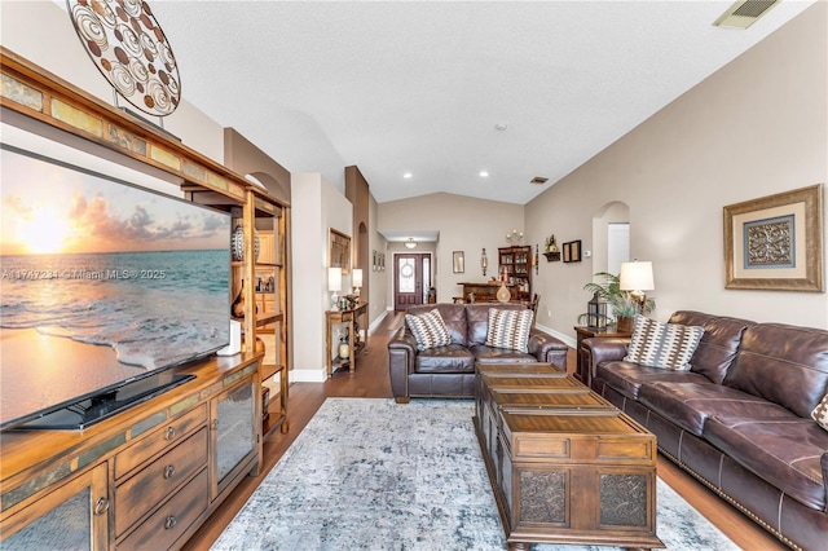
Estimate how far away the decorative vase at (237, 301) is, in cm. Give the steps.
Opposite edges: (241, 280), (240, 318)
Actual size ≈ 27.0 cm
Size in pixels = √((241 − 240)² + (318 − 280)²) = 38 px
Focal length ≈ 340 px
Depth = focal length × actual size ÷ size in pixels = 340 × 27.0 ÷ 38 = 241.6 cm
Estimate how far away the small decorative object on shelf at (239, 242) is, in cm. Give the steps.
Opposite edges: (241, 224), (241, 261)
Actual size ≈ 25.2 cm
Size in pixels = 261 − 224 = 37 px
Depth = focal length × actual size ÷ size in pixels = 340 × 25.2 ÷ 37 = 231.6 cm
